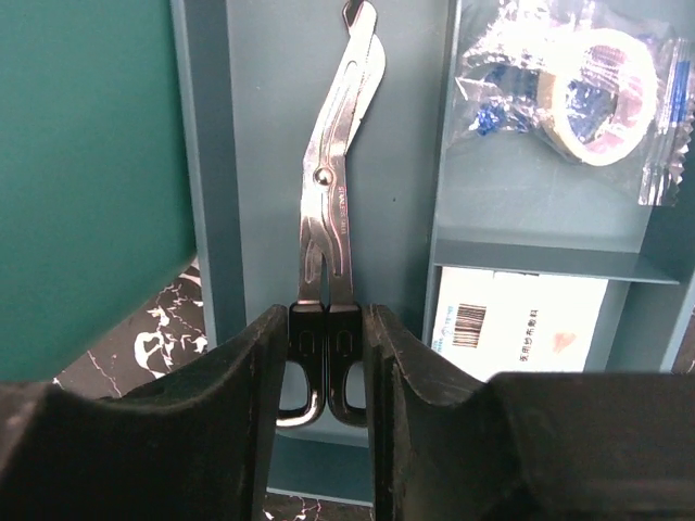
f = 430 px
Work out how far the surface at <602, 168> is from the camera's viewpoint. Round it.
Relative to the camera, the surface at <602, 168> sits at a depth of 14 cm.
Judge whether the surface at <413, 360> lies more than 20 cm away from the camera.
no
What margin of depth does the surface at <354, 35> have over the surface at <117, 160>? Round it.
Taking the surface at <117, 160> as the reference, the surface at <354, 35> is farther away by 3 cm.
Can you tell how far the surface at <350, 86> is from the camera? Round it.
The surface at <350, 86> lies at roughly 14 cm from the camera.
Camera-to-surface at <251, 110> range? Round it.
The distance from the camera to the surface at <251, 110> is 15 cm.
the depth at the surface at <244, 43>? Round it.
The estimated depth of the surface at <244, 43> from the camera is 14 cm.
